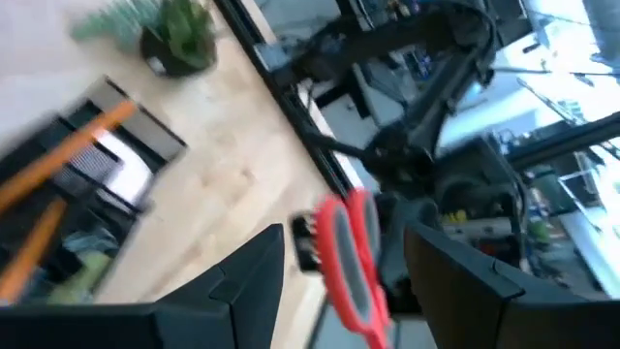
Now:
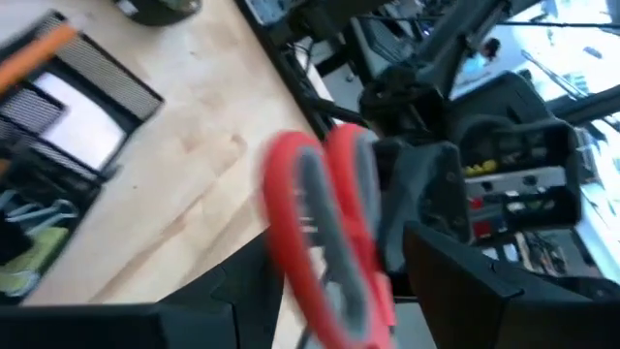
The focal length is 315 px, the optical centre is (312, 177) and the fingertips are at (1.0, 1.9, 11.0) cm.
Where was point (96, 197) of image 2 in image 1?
[131, 227]
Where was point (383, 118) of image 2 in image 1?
[381, 169]
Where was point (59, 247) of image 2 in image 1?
[102, 272]
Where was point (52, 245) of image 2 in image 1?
[96, 270]
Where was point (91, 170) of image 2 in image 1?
[129, 205]
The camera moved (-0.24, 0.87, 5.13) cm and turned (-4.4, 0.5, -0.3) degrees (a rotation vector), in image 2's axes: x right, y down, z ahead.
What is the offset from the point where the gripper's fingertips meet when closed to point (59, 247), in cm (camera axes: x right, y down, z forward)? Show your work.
Match in image 1: (102, 272)
Lens distortion: small
Corrected for the turn = (102, 272) rotated by (4.4, -0.5, 0.3) degrees = (102, 246)
Disparity in x = 102 - 59 = 43 px
Pixels from centre = 102 - 312 = -210 px
Depth = (focal length × move right - pixels from centre × move ahead) / disparity = (315 × (-0.24) - (-210) × 5.13) / 43 = (-75.6 - (-1077.3)) / 43 = 1001.7 / 43 = 23.3 cm
Right of the camera ≈ -19.0 cm
Down from the camera ≈ 5.3 cm
Offset = (right, down, depth) - fingertips = (-19.0, 5.3, 23.3) - (1.0, 1.9, 11.0) = (-20.0, 3.4, 12.3) cm
Would the fingertips close on that exact spot? no
